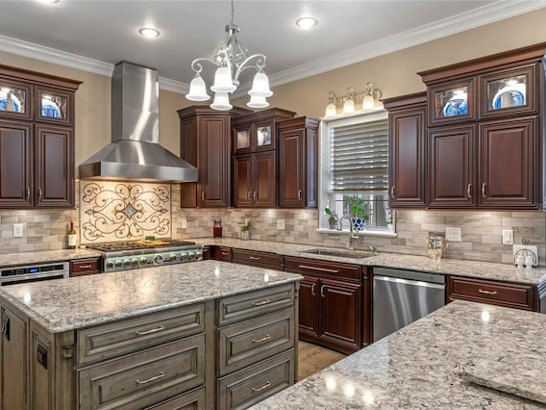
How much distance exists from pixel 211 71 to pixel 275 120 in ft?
3.47

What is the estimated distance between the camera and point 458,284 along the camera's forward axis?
3.13 metres

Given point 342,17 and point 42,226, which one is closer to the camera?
point 342,17

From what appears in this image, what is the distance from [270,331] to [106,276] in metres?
1.18

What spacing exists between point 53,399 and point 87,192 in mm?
3433

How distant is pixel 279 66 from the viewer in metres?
4.98

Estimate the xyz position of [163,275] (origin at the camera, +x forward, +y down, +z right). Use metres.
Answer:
(2.68, 0.48, -0.75)

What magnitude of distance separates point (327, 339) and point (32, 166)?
11.2ft

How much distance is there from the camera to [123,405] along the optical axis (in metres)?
1.84

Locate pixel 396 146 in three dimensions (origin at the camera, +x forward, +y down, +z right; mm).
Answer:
(3829, -556, 1178)

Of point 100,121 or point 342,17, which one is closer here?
point 342,17

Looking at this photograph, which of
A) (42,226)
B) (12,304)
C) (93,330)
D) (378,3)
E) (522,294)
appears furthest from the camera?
(42,226)

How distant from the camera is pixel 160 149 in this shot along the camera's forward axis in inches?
193

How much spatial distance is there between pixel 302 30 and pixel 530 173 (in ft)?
7.79

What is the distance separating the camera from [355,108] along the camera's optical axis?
4509 millimetres

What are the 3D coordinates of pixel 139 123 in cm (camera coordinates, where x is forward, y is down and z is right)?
(486, -100, -165)

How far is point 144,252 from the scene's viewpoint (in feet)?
14.3

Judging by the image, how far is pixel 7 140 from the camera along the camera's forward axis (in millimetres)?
3767

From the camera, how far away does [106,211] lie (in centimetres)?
488

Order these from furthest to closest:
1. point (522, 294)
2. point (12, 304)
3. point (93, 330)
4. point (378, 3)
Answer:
point (378, 3) → point (522, 294) → point (12, 304) → point (93, 330)

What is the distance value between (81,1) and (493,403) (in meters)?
3.84

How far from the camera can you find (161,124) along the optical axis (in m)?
5.45

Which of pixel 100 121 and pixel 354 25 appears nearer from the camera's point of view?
pixel 354 25
